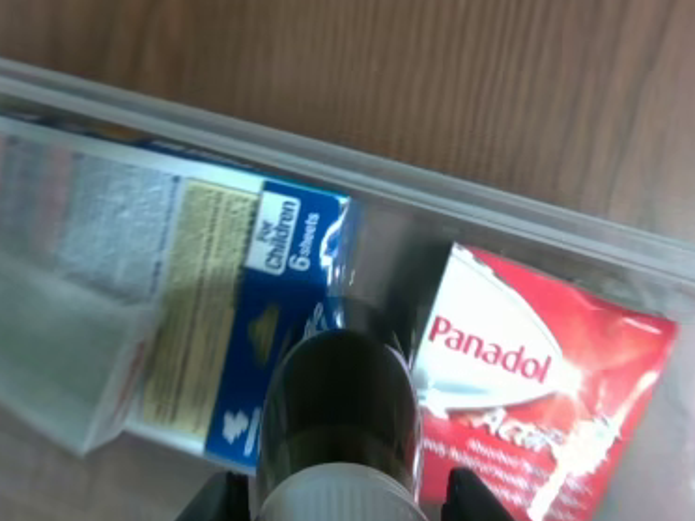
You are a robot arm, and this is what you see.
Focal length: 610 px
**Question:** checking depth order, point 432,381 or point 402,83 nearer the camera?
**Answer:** Point 432,381.

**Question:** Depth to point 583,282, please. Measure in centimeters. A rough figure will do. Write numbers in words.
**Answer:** Twenty-one centimetres.

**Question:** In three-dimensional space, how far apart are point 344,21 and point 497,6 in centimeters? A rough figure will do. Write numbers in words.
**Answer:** Five centimetres.

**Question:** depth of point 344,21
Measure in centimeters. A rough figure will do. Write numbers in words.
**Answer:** Twenty-two centimetres.

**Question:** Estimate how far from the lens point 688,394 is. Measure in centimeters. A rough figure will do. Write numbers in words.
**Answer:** Twenty-one centimetres.

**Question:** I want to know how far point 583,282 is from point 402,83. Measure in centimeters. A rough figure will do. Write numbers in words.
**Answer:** Ten centimetres.

